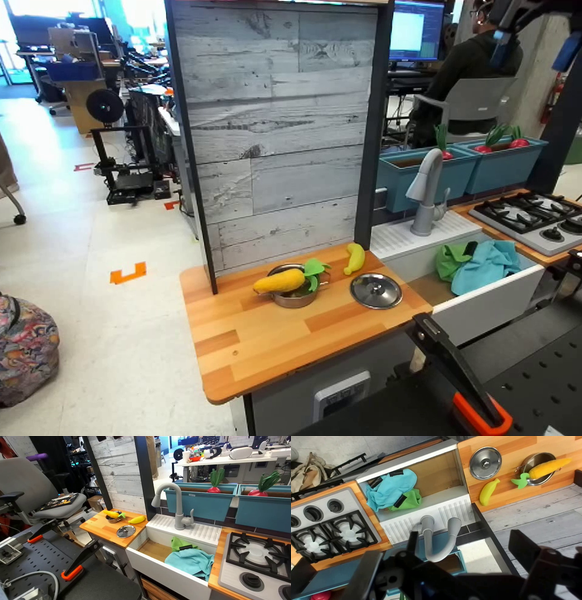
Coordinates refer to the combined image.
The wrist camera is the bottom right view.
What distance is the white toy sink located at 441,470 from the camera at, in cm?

Around 59.8 cm.

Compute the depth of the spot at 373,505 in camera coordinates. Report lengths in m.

Roughly 0.565 m from the viewpoint.

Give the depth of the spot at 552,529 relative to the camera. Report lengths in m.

Approximately 0.427 m.

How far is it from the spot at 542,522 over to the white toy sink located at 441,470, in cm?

~35.7 cm

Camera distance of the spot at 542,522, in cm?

Approximately 45.8 cm.

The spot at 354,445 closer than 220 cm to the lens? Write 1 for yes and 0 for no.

1

